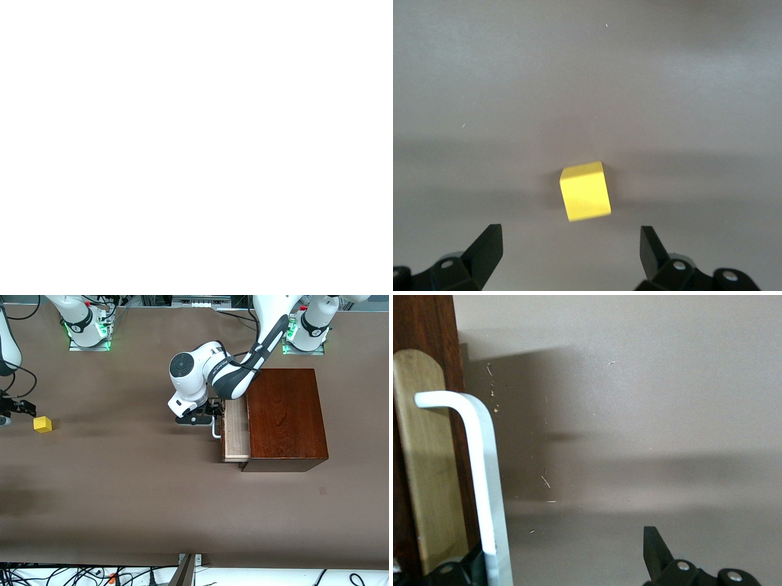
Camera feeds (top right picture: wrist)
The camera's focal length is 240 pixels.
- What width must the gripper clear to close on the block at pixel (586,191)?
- Maybe 50 millimeters.
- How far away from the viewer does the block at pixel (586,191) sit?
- About 260 millimeters from the camera.
